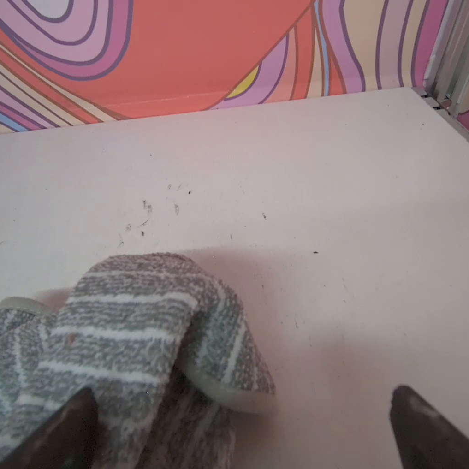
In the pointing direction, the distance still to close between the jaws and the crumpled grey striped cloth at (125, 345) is 1.5 cm.
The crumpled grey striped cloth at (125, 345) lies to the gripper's left.
